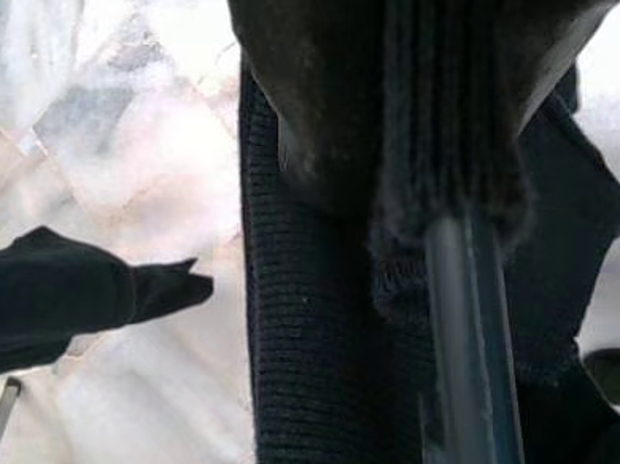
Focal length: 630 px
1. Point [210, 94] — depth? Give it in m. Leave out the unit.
0.914
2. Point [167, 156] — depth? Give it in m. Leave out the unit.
0.943
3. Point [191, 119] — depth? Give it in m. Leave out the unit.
0.926
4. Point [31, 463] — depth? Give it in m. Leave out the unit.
1.062
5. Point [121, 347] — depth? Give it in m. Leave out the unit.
0.990
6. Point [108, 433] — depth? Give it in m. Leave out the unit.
1.007
